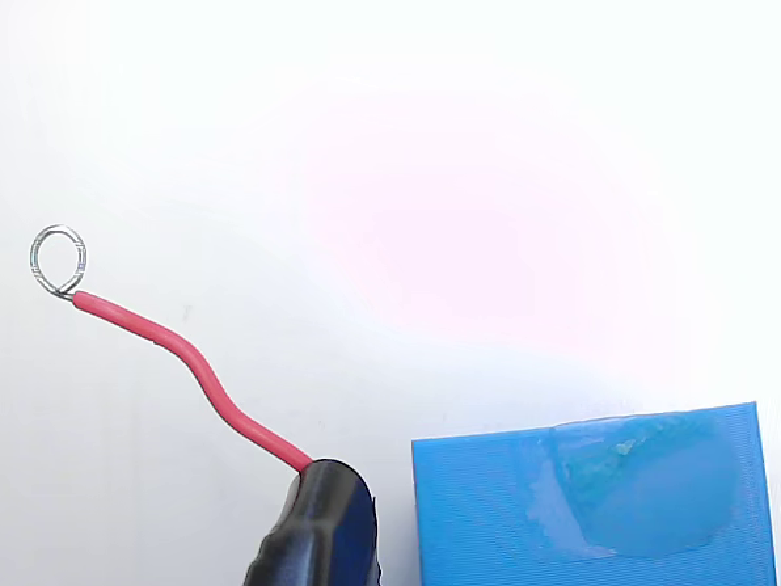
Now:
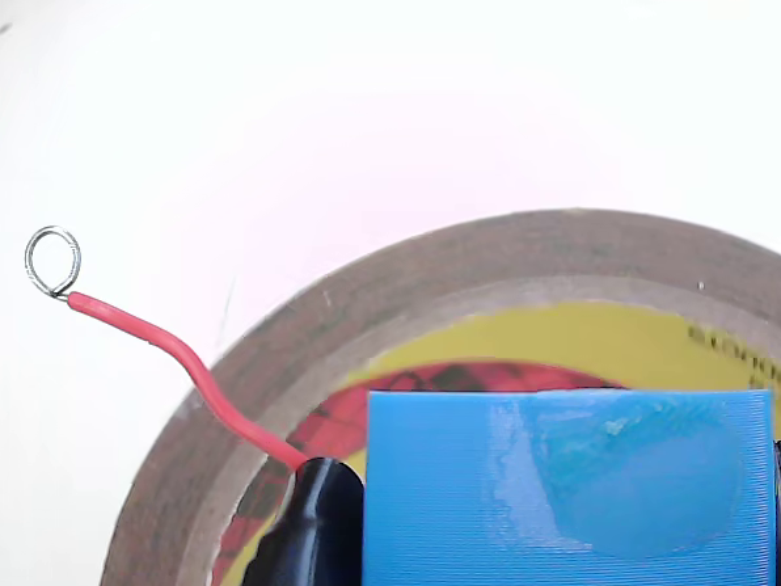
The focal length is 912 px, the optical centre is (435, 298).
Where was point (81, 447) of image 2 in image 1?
out of view
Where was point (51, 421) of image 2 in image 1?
out of view
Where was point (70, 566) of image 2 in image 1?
out of view
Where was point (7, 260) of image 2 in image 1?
out of view
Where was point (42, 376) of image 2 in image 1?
out of view
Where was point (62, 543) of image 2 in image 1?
out of view
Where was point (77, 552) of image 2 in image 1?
out of view
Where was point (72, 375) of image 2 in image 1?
out of view
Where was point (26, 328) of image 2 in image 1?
out of view
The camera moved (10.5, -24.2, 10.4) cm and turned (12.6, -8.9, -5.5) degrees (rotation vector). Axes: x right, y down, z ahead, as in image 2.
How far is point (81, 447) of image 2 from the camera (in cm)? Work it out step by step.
Same point in image 1: out of view, so can't triangulate
Depth by eye ≈ 22.8 cm
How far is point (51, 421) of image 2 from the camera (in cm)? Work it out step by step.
Same point in image 1: out of view, so can't triangulate
Depth by eye ≈ 23.3 cm
